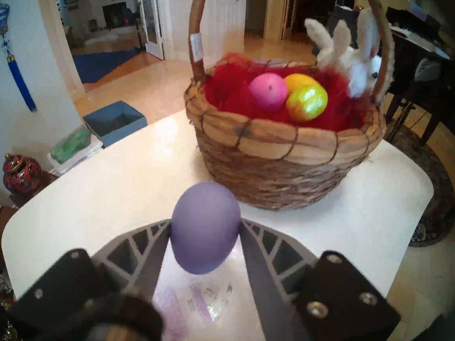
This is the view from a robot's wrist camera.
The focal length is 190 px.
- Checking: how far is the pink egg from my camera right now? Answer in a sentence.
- The pink egg lies at roughly 0.185m from the camera.
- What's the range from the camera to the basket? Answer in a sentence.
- Looking through the camera, the basket is about 0.173m away.
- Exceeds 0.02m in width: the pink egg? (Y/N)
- Y.
